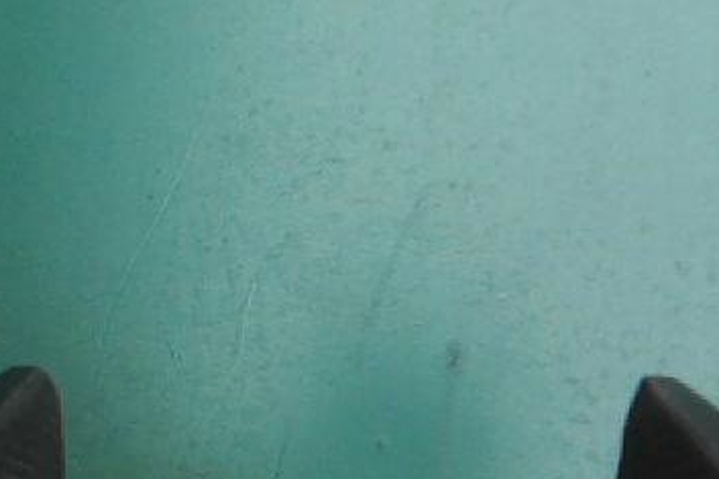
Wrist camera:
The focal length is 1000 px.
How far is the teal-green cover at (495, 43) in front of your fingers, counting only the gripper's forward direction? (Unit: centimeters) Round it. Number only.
25

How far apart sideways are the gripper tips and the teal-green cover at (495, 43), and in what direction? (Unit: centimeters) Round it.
6 right

